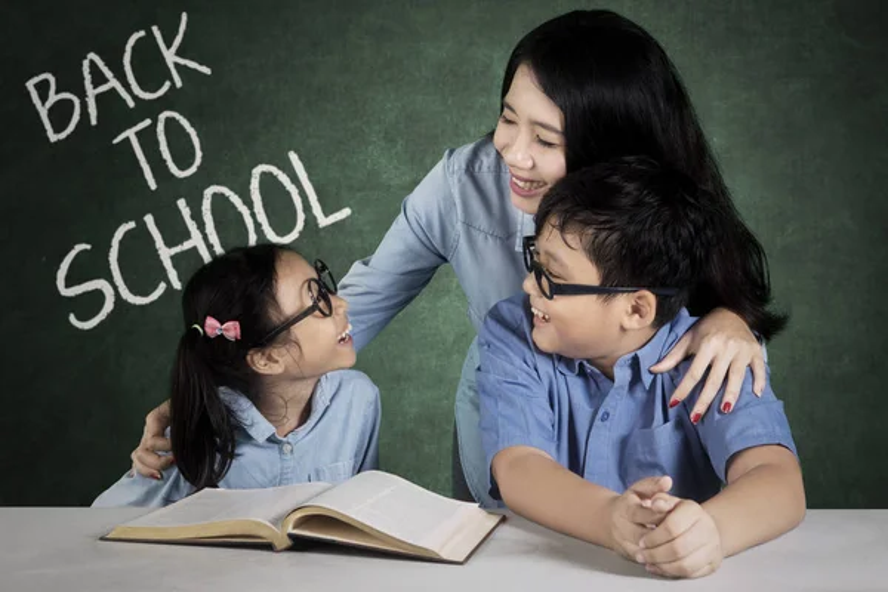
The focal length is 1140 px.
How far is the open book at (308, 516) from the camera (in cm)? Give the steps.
Endpoints: (121, 523), (477, 546)
Real size ≈ 34.9 cm
Apparent size = √((477 - 121)² + (546 - 523)²) = 357 px
Depth = focal length × real size / apparent size = 1140 × 34.9 / 357 = 111.4 cm
